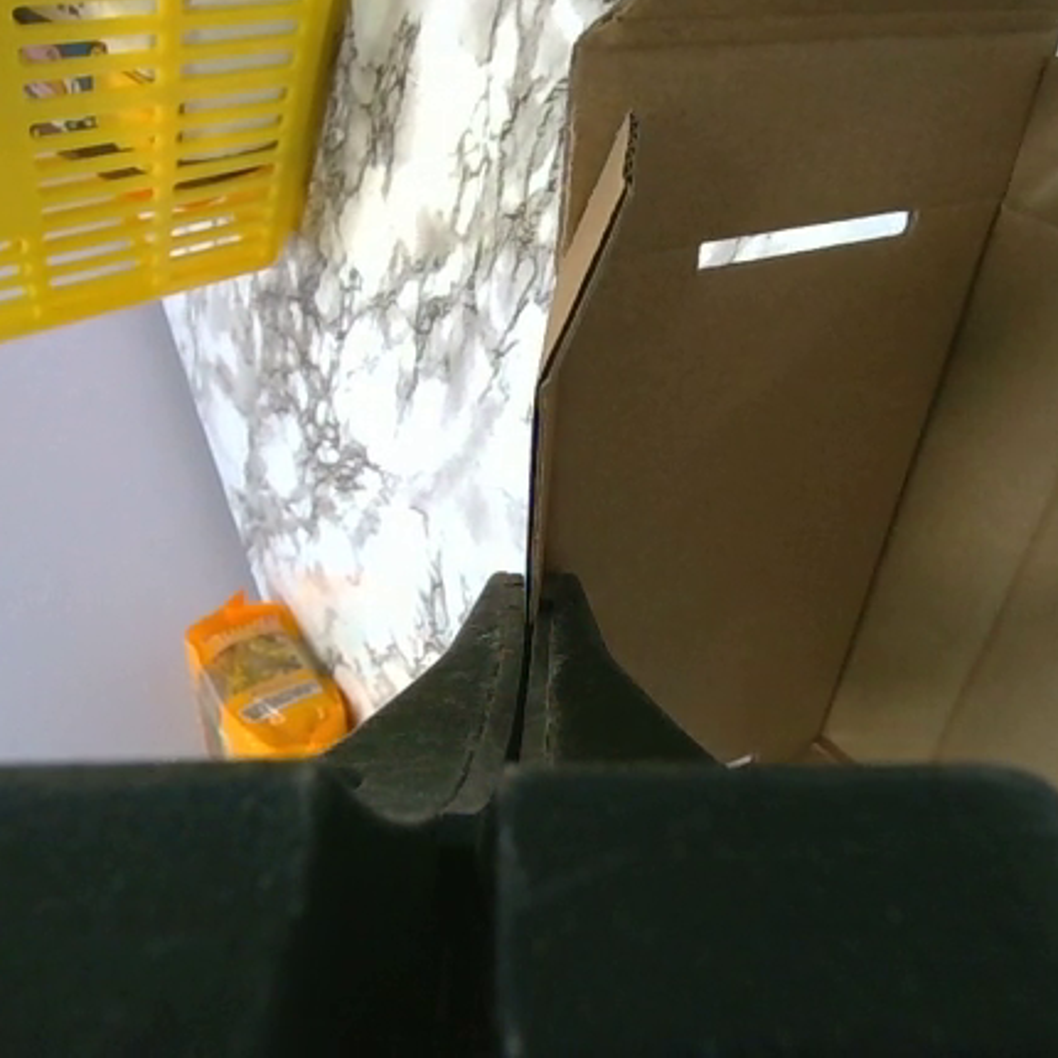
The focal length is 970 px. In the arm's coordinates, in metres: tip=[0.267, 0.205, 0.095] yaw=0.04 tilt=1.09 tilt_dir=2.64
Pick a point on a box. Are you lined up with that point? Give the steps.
Box: pixel (931, 485)
Going straight down, the gripper lands at: (687, 554)
Gap right in the picture ≈ 0.007 m
Gap up in the picture ≈ 0.004 m
Picture right, in the arm's axes = (cos(yaw), sin(yaw)) = (cos(0.04), sin(0.04)) = (0.999, 0.040)
Picture up, in the arm's axes = (-sin(yaw), cos(yaw)) = (-0.040, 0.999)
Move = gap right × picture right + gap up × picture up = 0.007 × (0.999, 0.040) + 0.004 × (-0.040, 0.999) = (0.007, 0.004) m
Goal = tip + move = (0.267, 0.205) + (0.007, 0.004) = (0.274, 0.209) m
Length of the move = √(0.007² + 0.004²) = 0.008 m
Lined up (within 0.02 m)? 0.008 < 0.02, so yes
